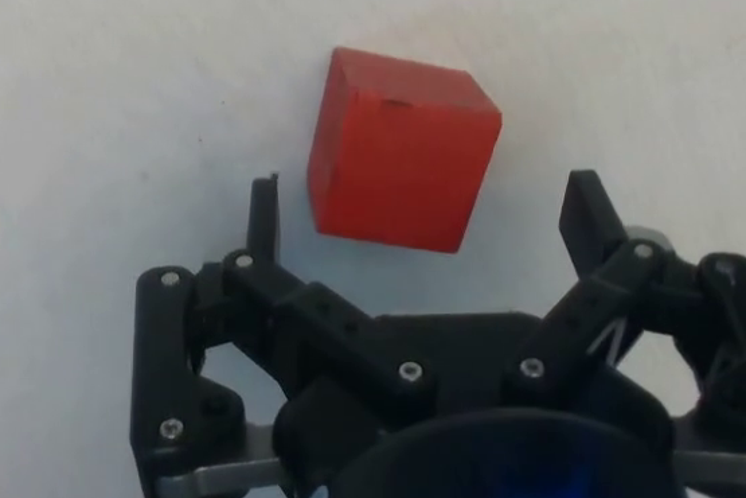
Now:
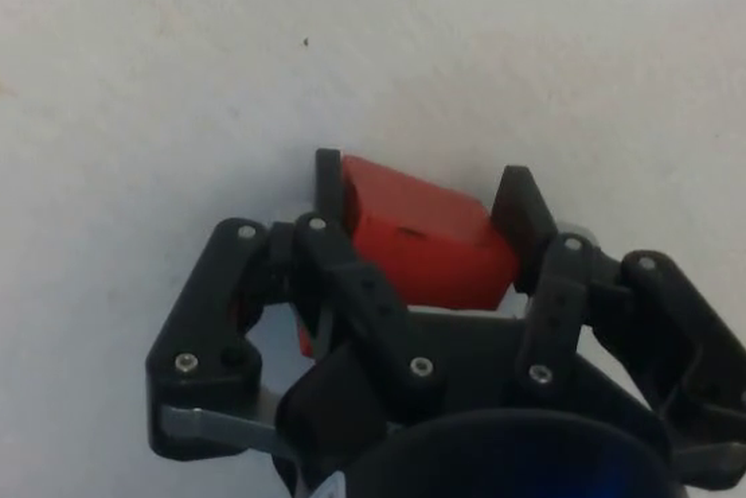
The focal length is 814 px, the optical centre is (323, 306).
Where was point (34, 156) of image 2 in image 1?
[81, 30]
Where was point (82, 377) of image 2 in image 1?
[115, 255]
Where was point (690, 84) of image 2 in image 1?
out of view
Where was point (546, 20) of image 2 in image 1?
out of view
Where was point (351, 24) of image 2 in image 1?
out of view
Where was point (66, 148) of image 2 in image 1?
[112, 24]
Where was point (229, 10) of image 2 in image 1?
out of view
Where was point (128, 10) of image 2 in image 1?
out of view
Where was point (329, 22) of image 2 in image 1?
out of view
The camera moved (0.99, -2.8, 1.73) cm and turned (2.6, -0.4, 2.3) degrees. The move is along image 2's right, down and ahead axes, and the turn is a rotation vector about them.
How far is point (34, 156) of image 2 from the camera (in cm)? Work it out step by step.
Same point in image 1: (81, 30)
Lens distortion: small
Without the rotation = (81, 30) rotated by (-2.6, 0.4, -2.3) degrees = (81, 81)
Disparity in y = 81 − 156 = -75 px
Pixels from centre = 81 − 306 = -225 px
Depth = (focal length × move down − pixels from centre × move ahead) ÷ disparity = (814 × (-2.8) − (-225) × 1.73) ÷ (-75) = (-2279.2 − (-389.25)) ÷ (-75) = -1889.95 ÷ (-75) = 25.2 cm
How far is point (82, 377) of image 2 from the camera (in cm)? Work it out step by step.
Same point in image 1: (115, 255)
Lens distortion: small
Without the rotation = (115, 255) rotated by (-2.6, 0.4, -2.3) degrees = (120, 300)
Disparity in y = 300 − 377 = -77 px
Pixels from centre = 300 − 306 = -6 px
Depth = (focal length × move down − pixels from centre × move ahead) ÷ disparity = (814 × (-2.8) − (-6) × 1.73) ÷ (-77) = (-2279.2 − (-10.38)) ÷ (-77) = -2268.82 ÷ (-77) = 29.5 cm
